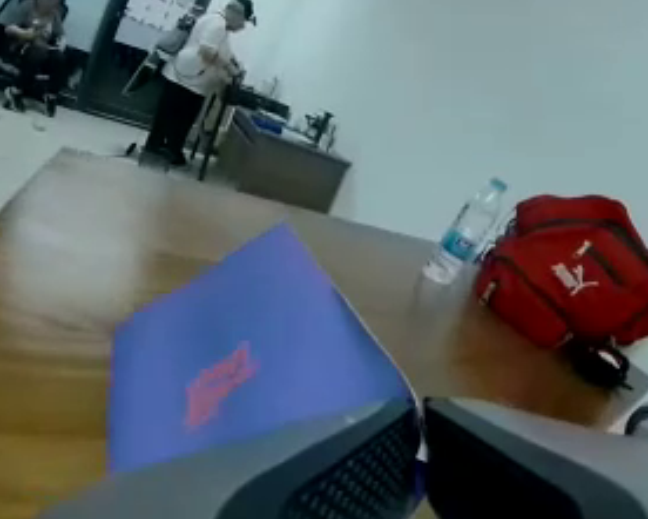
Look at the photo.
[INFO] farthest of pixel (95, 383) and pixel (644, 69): pixel (644, 69)
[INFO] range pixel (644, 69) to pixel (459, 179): 0.639 meters
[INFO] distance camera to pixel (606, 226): 0.513 meters
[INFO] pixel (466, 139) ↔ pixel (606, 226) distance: 0.657 meters
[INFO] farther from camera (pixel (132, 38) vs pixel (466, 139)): pixel (132, 38)
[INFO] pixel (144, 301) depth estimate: 0.298 meters
